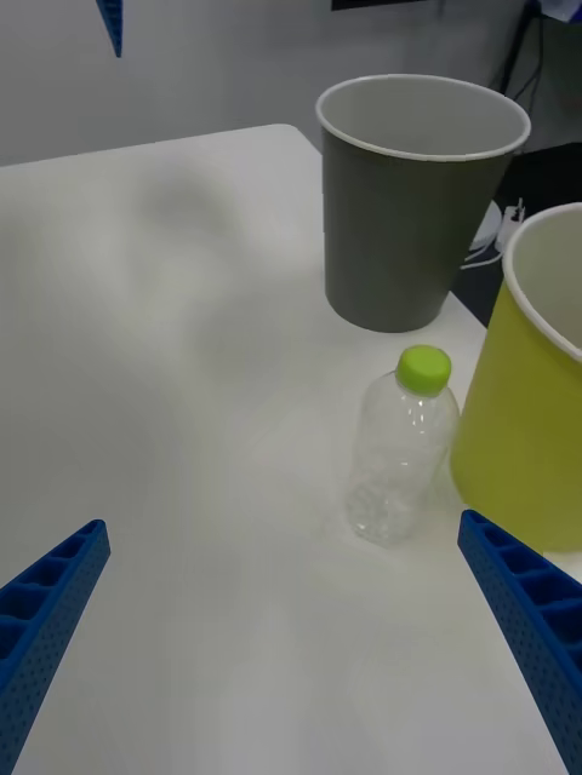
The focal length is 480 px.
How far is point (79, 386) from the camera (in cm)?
52.8
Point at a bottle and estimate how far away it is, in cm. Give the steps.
Position in the image: (405, 426)
Edge pixels: (357, 430), (443, 457)
Apparent span = sqrt((443 - 357)**2 + (457 - 430)**2) = 90 px
Physical span ~ 6.0 cm
Depth = focal length * physical span / apparent span = 480 * 6.0 / 90 = 32.0 cm
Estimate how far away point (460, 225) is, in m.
0.469
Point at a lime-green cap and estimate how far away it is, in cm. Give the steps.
Position in the image: (423, 369)
Edge pixels: (399, 361), (448, 378)
Apparent span = sqrt((448 - 399)**2 + (378 - 361)**2) = 52 px
Physical span ~ 3.0 cm
Depth = focal length * physical span / apparent span = 480 * 3.0 / 52 = 27.7 cm
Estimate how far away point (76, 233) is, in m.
0.727
